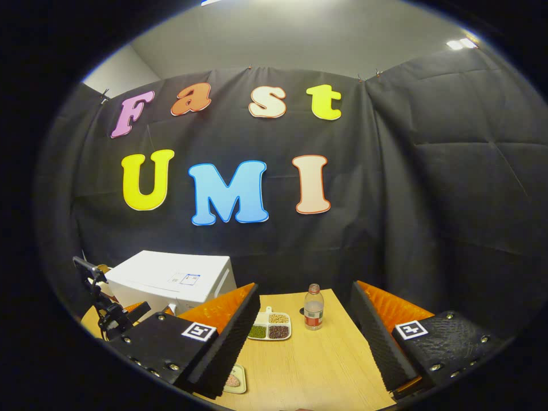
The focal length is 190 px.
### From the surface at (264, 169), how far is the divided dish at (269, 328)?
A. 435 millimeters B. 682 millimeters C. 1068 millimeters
B

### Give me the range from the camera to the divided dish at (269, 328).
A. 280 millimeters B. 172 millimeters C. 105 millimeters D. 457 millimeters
D

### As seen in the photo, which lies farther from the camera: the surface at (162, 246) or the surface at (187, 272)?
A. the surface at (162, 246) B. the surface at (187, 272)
A

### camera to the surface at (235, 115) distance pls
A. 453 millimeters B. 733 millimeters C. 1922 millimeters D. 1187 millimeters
B

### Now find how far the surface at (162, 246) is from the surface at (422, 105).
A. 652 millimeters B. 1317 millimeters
B

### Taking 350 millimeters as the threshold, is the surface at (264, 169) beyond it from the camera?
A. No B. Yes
B

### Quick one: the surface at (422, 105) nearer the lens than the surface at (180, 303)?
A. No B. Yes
A

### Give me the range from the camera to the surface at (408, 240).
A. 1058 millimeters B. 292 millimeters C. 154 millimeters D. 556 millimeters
D

